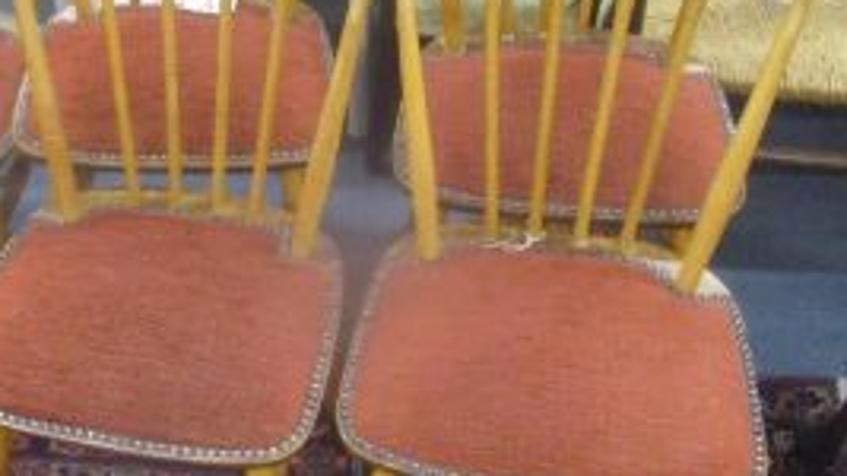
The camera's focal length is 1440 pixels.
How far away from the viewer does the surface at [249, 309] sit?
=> The depth is 145.3 cm.
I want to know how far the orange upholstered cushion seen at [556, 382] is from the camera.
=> It's roughly 135.8 cm from the lens.
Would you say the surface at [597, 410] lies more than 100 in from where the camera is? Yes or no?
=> No
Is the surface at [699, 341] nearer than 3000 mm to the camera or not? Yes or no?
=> Yes
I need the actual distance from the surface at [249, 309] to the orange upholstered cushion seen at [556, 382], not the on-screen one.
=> It comes to 31.0 cm.
